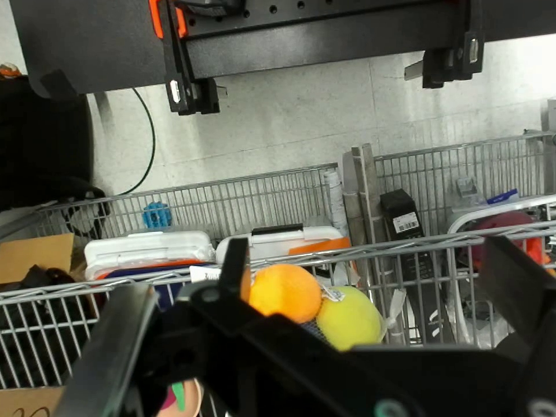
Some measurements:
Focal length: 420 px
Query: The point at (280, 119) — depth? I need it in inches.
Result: about 46in
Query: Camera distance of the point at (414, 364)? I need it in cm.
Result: about 9cm
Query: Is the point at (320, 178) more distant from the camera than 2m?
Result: nope
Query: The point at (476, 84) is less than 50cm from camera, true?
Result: nope
